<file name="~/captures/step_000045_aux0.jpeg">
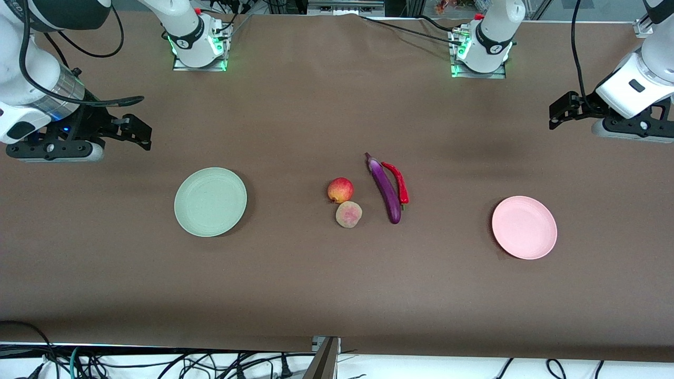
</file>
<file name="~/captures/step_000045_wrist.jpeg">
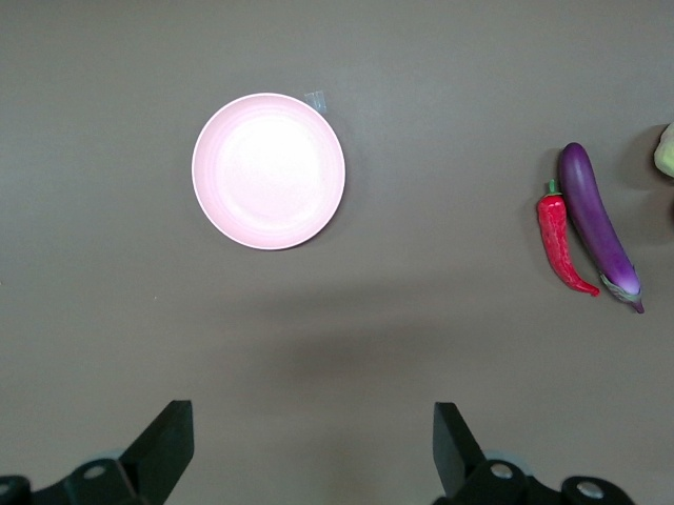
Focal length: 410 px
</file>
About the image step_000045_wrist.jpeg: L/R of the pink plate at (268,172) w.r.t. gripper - Left
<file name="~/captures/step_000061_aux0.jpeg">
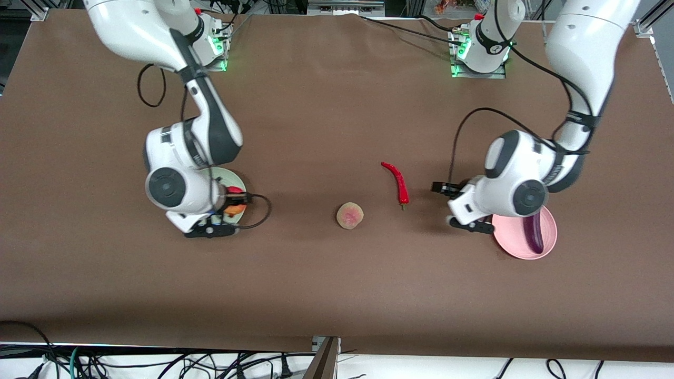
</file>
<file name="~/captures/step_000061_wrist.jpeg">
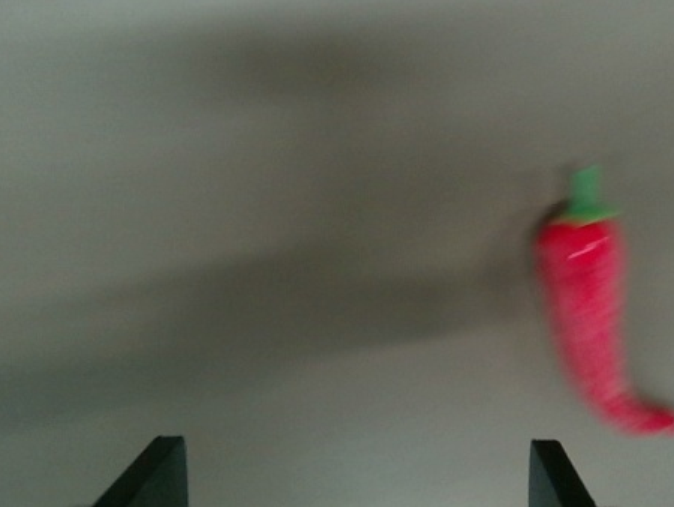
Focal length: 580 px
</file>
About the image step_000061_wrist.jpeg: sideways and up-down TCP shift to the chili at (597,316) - 9.5 cm right / 1.9 cm up
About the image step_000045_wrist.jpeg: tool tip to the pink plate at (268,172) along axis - 38.6 cm
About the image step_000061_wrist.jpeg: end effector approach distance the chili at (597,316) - 8.5 cm
